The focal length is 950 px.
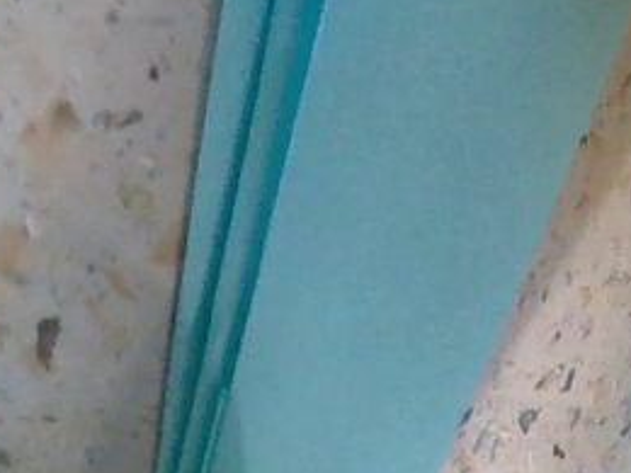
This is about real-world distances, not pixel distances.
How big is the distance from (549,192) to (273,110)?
0.04m

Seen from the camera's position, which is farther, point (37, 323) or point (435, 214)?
point (435, 214)

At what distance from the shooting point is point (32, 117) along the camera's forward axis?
61 millimetres

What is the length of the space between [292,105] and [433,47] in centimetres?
1.8

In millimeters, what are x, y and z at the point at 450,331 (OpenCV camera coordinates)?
(14, 10, 99)

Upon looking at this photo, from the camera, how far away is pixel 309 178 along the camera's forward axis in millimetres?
78

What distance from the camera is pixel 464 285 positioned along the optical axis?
9.9 cm

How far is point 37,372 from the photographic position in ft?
0.21

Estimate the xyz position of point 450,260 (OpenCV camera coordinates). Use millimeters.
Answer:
(13, 3, 96)

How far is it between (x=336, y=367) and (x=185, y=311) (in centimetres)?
1.9

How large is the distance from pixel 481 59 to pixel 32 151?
4.8 centimetres

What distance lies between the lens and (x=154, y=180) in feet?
0.23

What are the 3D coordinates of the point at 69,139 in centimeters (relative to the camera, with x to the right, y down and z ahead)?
(-1.6, -0.6, 6.3)

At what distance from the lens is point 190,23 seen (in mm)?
69

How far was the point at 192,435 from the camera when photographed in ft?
0.24

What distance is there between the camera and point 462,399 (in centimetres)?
10.4

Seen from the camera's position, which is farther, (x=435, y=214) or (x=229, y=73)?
(x=435, y=214)

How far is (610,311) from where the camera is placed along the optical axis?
0.423 ft
